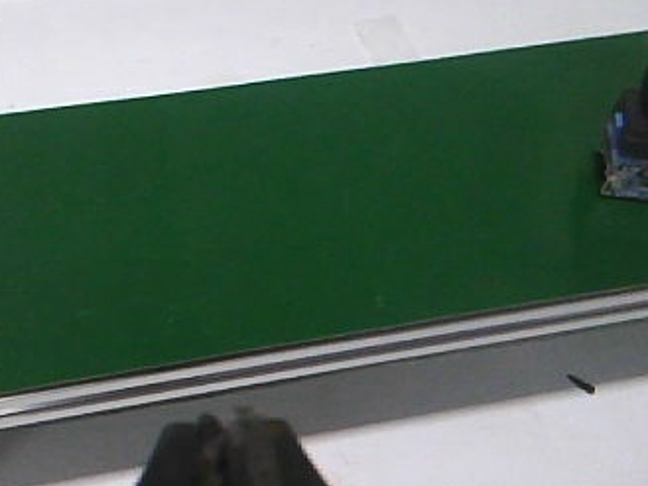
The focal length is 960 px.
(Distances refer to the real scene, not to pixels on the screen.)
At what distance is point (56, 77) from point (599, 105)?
294 millimetres

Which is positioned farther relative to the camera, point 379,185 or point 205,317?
point 379,185

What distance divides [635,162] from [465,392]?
12.1 centimetres

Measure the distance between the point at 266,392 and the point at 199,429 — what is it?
317mm

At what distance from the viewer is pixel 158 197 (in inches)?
15.85

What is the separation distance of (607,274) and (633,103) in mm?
71

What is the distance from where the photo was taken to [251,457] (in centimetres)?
10.3

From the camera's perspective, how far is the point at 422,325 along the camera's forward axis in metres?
0.373

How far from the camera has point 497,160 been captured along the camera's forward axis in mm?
434

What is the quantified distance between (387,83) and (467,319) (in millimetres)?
138

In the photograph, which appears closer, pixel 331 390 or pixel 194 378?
pixel 194 378

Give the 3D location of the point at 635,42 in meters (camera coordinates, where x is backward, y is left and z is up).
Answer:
(-0.497, -0.151, 0.098)

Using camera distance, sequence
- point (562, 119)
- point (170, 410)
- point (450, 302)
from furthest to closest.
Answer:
point (562, 119), point (170, 410), point (450, 302)

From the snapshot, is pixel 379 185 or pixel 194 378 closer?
pixel 194 378

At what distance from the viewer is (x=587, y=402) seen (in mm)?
441

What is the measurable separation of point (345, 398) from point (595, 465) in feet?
0.353

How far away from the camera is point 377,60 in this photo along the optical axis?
58.4 cm

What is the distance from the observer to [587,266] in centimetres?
39.9

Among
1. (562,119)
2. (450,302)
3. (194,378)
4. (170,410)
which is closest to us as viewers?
(194,378)

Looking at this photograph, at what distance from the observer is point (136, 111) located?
0.436 m

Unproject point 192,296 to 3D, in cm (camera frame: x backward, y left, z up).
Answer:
(-37.0, 5.1, -2.1)

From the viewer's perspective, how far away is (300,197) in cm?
41.0

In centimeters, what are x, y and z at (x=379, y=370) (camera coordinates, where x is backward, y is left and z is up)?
(-44.0, -2.5, -5.8)
